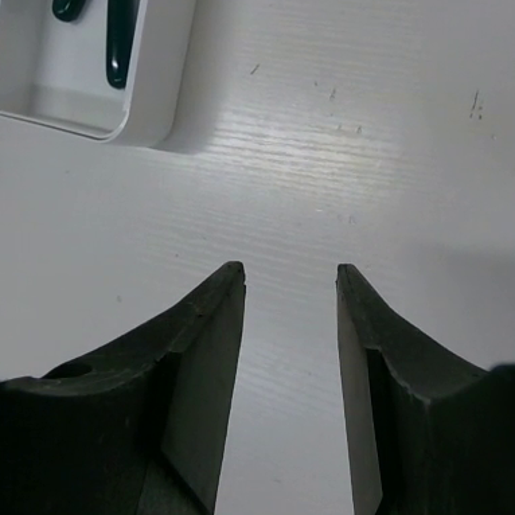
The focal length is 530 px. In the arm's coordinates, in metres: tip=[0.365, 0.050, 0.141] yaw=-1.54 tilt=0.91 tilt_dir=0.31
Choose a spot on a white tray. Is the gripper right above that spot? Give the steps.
White tray: at (35, 70)
Where the gripper would land: (381, 243)
Error right in the picture ≈ -0.213 m
Error up in the picture ≈ 0.102 m
Picture right, in the arm's axes = (cos(yaw), sin(yaw)) = (cos(-1.54), sin(-1.54)) = (0.031, -1.000)
Picture up, in the arm's axes = (-sin(yaw), cos(yaw)) = (1.000, 0.031)
Move = error right × picture right + error up × picture up = -0.213 × (0.031, -1.000) + 0.102 × (1.000, 0.031) = (0.095, 0.216) m
Target = tip + move = (0.365, 0.050) + (0.095, 0.216) = (0.460, 0.266) m
Distance to move = √(0.095² + 0.216²) = 0.236 m
Lined up (within 0.02 m)? 0.236 ≥ 0.02, so no
